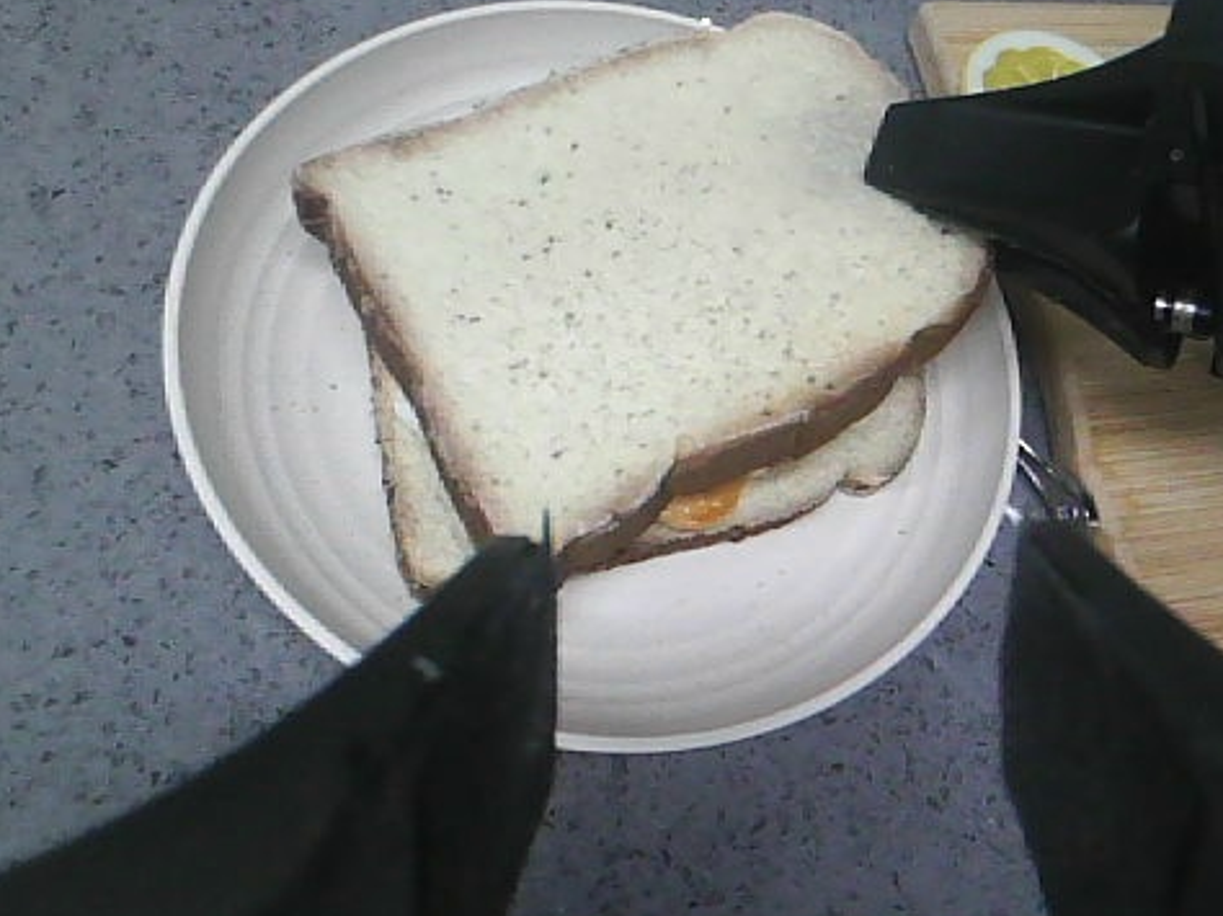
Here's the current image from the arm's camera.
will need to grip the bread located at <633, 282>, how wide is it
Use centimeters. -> 12.5
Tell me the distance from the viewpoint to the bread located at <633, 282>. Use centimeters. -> 27.3
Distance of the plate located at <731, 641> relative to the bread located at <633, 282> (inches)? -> 3.3
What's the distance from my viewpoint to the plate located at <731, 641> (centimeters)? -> 28.5
